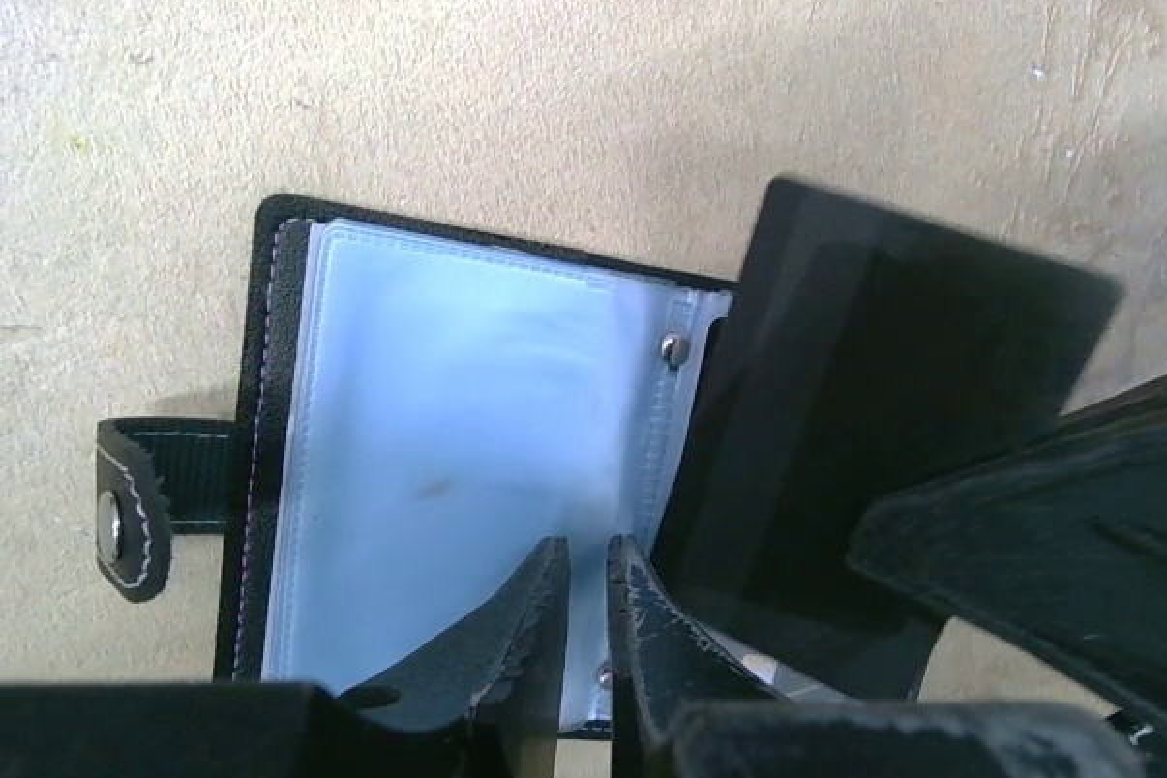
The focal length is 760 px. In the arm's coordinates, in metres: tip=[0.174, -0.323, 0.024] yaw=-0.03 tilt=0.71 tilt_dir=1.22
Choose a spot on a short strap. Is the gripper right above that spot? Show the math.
Short strap: at (140, 469)
Spot straight below the gripper: (583, 547)
Gap right in the picture ≈ -0.067 m
Gap up in the picture ≈ 0.027 m
Picture right, in the arm's axes = (cos(yaw), sin(yaw)) = (cos(-0.03), sin(-0.03)) = (1.000, -0.030)
Picture up, in the arm's axes = (-sin(yaw), cos(yaw)) = (0.030, 1.000)
Move = gap right * picture right + gap up * picture up = -0.067 * (1.000, -0.030) + 0.027 * (0.030, 1.000) = (-0.066, 0.029) m
Target = tip + move = (0.174, -0.323) + (-0.066, 0.029) = (0.108, -0.294) m
Distance to move = sqrt((-0.066)^2 + 0.029^2) = 0.072 m
Lined up (within 0.02 m)? 0.072 >= 0.02, so no
